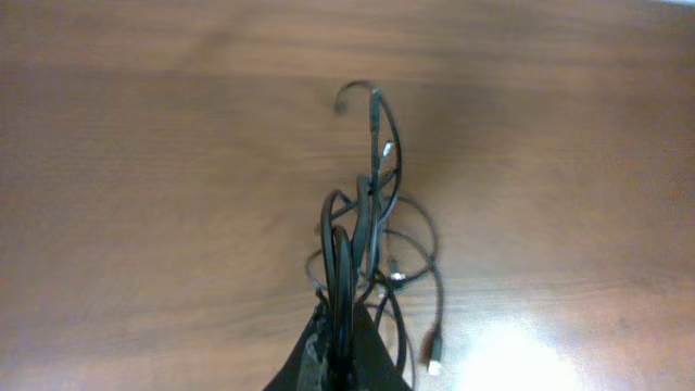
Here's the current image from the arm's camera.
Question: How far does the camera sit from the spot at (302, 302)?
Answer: ~37.1 centimeters

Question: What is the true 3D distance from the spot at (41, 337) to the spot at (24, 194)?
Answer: ~13.0 centimeters

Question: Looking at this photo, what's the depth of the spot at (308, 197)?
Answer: ~38.0 centimeters

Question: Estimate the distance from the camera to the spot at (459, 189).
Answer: ~42.2 centimeters

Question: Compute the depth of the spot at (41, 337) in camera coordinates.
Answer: ~31.6 centimeters

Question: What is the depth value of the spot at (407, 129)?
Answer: ~41.2 centimeters

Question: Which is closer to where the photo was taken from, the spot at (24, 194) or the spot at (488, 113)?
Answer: the spot at (24, 194)

